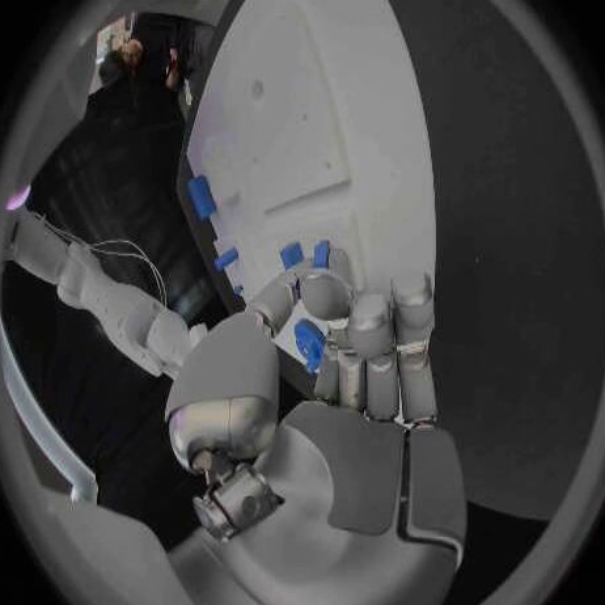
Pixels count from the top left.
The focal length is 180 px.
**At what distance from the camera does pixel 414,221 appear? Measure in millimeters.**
88mm.

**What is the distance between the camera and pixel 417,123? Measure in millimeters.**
61mm.

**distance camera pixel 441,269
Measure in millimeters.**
90mm.

